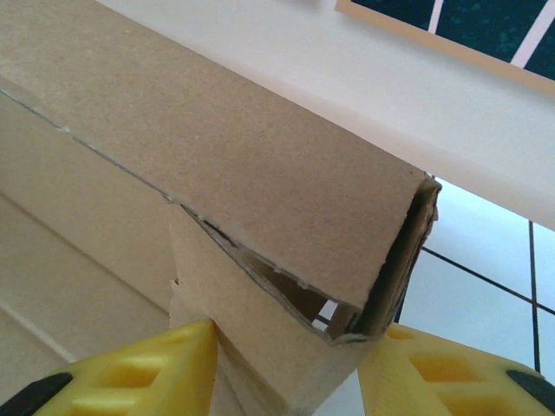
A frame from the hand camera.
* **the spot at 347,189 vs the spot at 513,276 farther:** The spot at 513,276
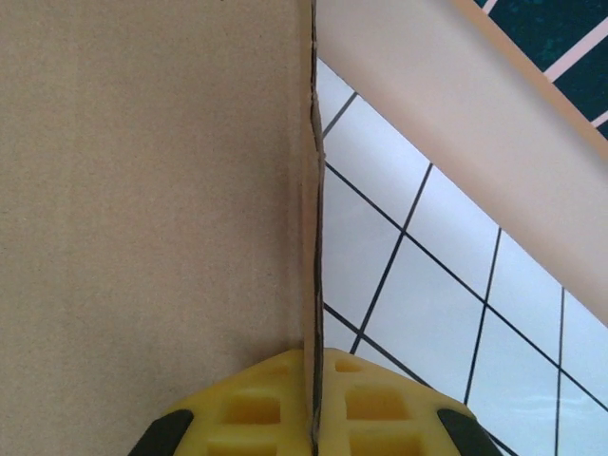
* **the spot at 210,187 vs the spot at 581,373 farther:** The spot at 581,373
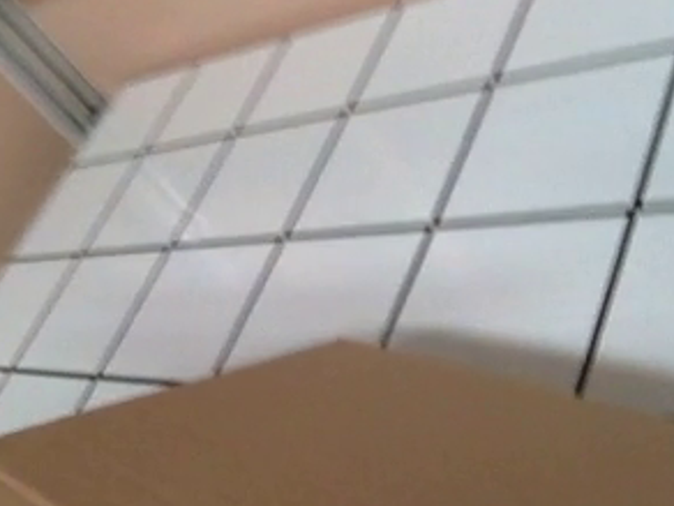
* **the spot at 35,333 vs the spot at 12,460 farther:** The spot at 35,333
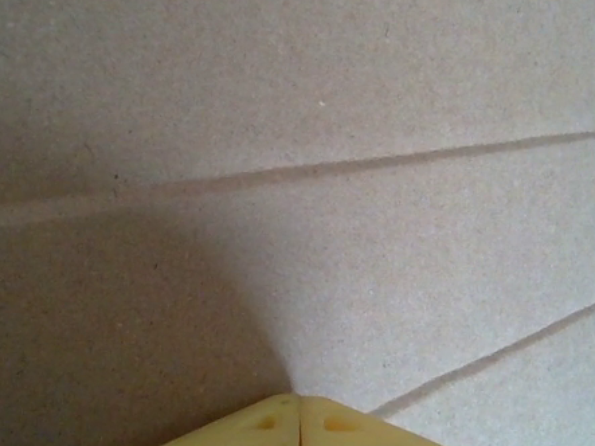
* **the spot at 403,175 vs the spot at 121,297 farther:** The spot at 403,175
